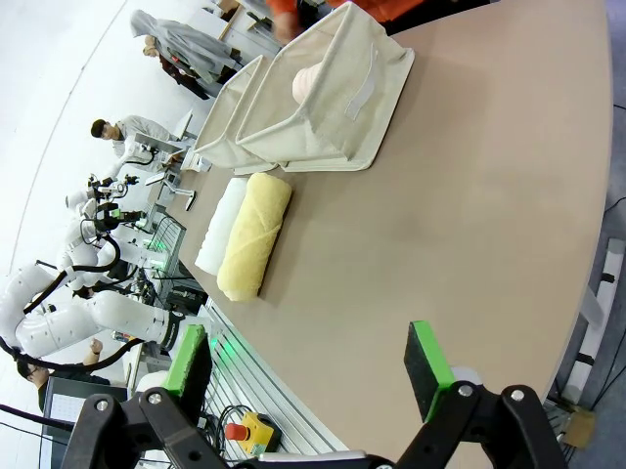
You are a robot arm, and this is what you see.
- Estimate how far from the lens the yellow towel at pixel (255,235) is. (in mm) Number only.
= 589
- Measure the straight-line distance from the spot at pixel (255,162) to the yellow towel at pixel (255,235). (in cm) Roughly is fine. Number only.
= 22
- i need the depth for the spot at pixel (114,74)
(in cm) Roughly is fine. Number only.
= 349
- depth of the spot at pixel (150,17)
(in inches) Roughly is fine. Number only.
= 80
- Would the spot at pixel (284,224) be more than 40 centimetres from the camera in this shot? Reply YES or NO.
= YES
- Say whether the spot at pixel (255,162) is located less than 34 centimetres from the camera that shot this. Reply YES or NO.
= NO
